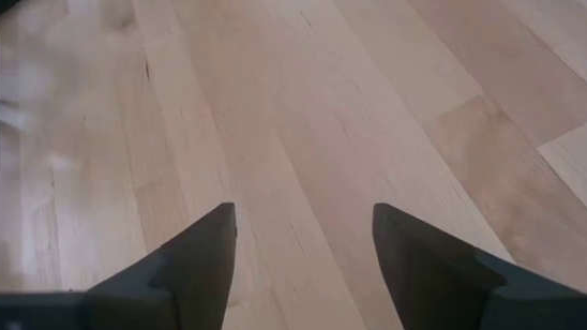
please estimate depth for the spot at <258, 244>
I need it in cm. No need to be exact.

25cm

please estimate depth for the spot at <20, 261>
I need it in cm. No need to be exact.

32cm

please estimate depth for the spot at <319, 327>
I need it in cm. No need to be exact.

21cm

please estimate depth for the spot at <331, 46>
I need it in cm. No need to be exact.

28cm

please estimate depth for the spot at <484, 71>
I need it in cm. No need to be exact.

24cm

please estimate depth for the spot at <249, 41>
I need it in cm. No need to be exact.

32cm

